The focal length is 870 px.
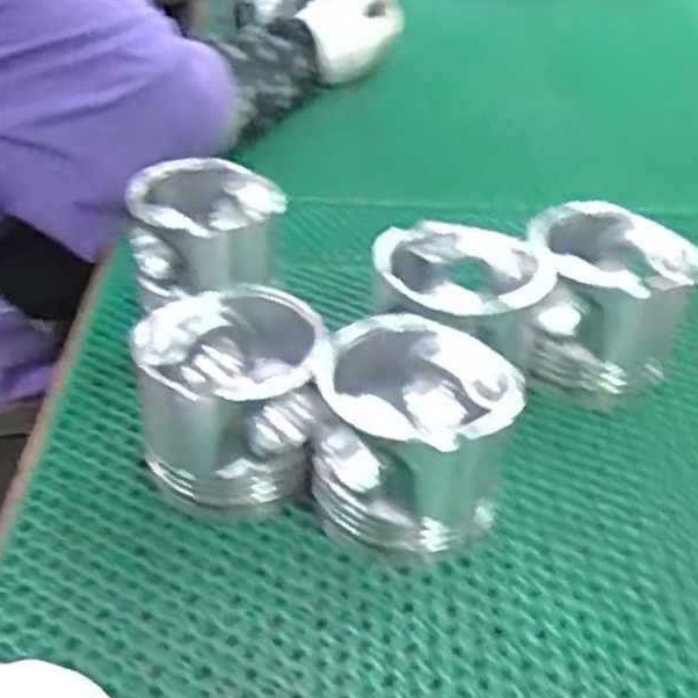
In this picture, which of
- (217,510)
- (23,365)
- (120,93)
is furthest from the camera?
(23,365)

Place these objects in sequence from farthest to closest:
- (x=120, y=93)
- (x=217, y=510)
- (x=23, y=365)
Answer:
(x=23, y=365) > (x=120, y=93) > (x=217, y=510)

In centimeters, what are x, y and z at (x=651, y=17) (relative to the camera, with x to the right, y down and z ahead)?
(44.7, -48.6, 141.7)

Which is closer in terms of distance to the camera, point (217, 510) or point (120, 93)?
point (217, 510)

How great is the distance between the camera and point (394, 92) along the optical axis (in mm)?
1481

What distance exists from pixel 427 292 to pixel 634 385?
5.72 inches

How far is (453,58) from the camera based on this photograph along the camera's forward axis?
4.866 ft

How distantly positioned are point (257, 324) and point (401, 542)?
147 millimetres

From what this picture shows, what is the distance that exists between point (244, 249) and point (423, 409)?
0.167 m

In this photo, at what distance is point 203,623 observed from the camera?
0.397 meters

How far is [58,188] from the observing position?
710mm

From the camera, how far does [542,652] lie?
39.6 cm

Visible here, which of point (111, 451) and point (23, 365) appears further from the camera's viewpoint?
point (23, 365)

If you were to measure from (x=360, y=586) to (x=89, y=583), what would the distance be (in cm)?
13.3

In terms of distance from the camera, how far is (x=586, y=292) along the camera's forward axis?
19.85 inches

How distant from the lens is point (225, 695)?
36.5 centimetres

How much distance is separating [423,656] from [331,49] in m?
0.694

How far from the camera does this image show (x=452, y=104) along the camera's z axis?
1.487m

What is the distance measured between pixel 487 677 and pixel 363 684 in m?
0.056

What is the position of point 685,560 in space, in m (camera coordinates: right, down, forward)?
(0.170, 0.108, 0.445)

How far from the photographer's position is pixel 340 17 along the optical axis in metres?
0.940

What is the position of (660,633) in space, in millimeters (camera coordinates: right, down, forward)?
(146, 135, 409)
